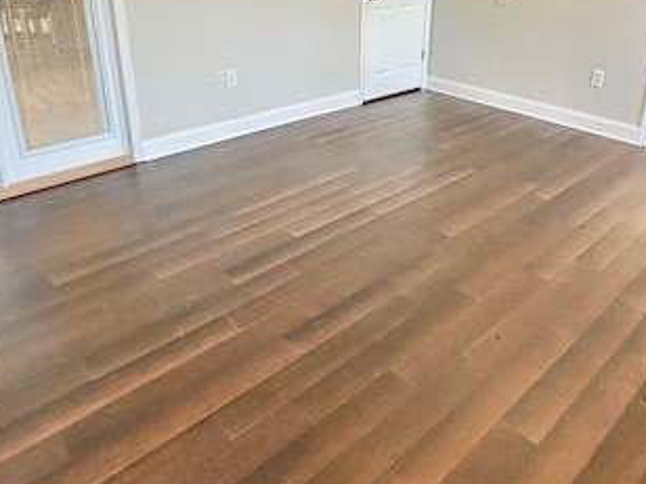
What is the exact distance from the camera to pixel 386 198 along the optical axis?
3245 mm

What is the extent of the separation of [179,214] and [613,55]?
339 centimetres

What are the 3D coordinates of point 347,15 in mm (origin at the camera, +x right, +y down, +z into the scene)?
(211, -1949, 4320)

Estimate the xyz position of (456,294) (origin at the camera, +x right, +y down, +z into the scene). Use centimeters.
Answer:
(60, 21, 246)

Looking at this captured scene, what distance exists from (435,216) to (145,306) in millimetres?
1568

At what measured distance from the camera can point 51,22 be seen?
304 centimetres

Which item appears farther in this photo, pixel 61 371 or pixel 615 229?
pixel 615 229

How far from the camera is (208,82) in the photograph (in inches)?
149

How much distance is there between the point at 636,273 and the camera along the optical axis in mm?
2574

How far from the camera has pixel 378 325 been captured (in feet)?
7.56

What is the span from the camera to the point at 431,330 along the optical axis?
2.28m

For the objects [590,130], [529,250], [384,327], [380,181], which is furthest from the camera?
[590,130]

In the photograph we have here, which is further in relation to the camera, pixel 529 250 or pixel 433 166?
pixel 433 166

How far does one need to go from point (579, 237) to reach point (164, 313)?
2101mm

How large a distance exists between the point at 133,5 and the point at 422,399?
9.20 ft

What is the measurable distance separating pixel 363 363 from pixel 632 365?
3.33 ft

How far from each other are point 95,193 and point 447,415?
2441mm

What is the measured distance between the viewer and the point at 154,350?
7.26ft

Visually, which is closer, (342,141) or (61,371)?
(61,371)

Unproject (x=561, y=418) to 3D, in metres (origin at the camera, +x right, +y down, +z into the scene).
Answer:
(0.81, 0.57, 1.91)

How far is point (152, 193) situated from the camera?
333 cm

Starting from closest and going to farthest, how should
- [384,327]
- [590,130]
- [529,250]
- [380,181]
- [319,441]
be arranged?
[319,441], [384,327], [529,250], [380,181], [590,130]

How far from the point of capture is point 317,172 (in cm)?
356
